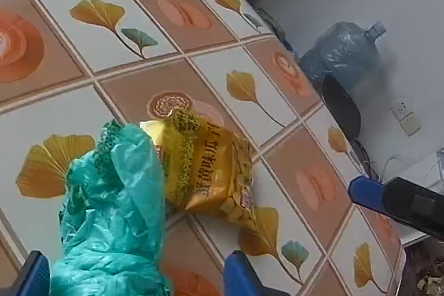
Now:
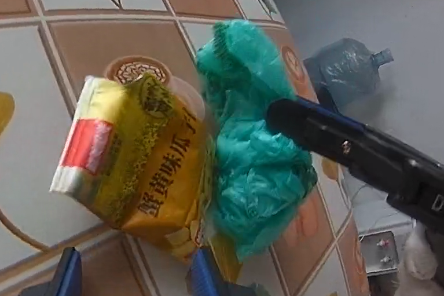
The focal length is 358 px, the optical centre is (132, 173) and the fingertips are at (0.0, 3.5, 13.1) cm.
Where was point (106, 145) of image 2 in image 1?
[160, 159]
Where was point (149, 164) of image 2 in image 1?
[194, 164]
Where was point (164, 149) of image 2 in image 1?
[201, 152]
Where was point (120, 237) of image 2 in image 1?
[185, 216]
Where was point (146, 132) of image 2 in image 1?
[185, 145]
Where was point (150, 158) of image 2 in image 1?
[193, 160]
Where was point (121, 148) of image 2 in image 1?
[170, 159]
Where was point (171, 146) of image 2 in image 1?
[205, 149]
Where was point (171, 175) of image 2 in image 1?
[210, 167]
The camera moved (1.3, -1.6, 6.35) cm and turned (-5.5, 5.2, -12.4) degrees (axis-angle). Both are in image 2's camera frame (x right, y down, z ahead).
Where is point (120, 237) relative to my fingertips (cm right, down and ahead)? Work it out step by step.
Same point in image 1: (185, 216)
Lens distortion: small
With the camera's turn undone = (185, 216) rotated by (5.5, -5.2, 12.4) degrees = (145, 188)
Parallax in y = 188 - 237 = -49 px
Pixels from centre = 188 - 173 = 15 px
Depth = (focal length · move down - pixels from centre · move ahead) / parallax = (358 · (-1.6) - 15 · 6.35) / (-49) = (-572.8 - 95.25) / (-49) = -668.05 / (-49) = 13.6 cm
Right of the camera = (x - centre x) · depth / focal length = (120 - 132) · 13.6 / 358 = -0.5 cm
Down from the camera = (y - centre y) · depth / focal length = (237 - 173) · 13.6 / 358 = 2.4 cm
Offset = (right, down, depth) - fingertips = (-0.5, 2.4, 13.6) - (0.0, 3.5, 13.1) = (-0.5, -1.1, 0.5) cm
Is that point where the fingertips would close? maybe
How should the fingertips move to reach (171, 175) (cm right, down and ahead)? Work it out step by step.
Same point in image 1: (210, 167)
Lens distortion: small
With the camera's turn undone = (210, 167) rotated by (5.5, -5.2, 12.4) degrees = (180, 146)
Parallax in y = 146 - 175 = -29 px
Pixels from centre = 146 - 173 = -27 px
Depth = (focal length · move down - pixels from centre · move ahead) / parallax = (358 · (-1.6) - (-27) · 6.35) / (-29) = (-572.8 - (-171.45)) / (-29) = -401.35 / (-29) = 13.8 cm
Right of the camera = (x - centre x) · depth / focal length = (171 - 132) · 13.8 / 358 = 1.5 cm
Down from the camera = (y - centre y) · depth / focal length = (175 - 173) · 13.8 / 358 = 0.1 cm
Offset = (right, down, depth) - fingertips = (1.5, 0.1, 13.8) - (0.0, 3.5, 13.1) = (1.5, -3.4, 0.7) cm
Is that point where the fingertips would close? no
